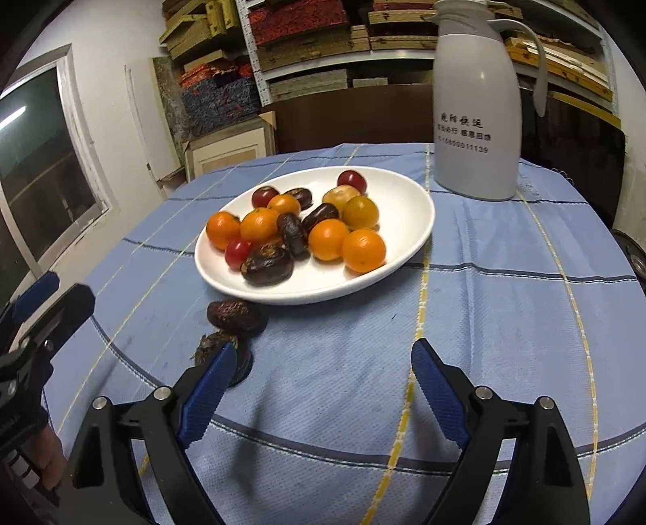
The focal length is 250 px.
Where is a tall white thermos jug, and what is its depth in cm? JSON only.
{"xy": [476, 95], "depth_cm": 19.8}
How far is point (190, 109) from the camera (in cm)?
114.3
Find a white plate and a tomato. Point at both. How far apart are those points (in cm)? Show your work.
White plate: at (407, 210), depth ≈ 25.4 cm
Tomato: at (351, 177), depth ≈ 28.9 cm
Offset across the image ≈ 7.6 cm
Depth offset = 28.9 − 25.4 = 3.5 cm
Total distance = √(offset across the image² + depth offset²) = √(7.6² + 3.5²) = 8.4 cm
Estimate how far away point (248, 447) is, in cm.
12.2
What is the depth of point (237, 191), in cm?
45.2
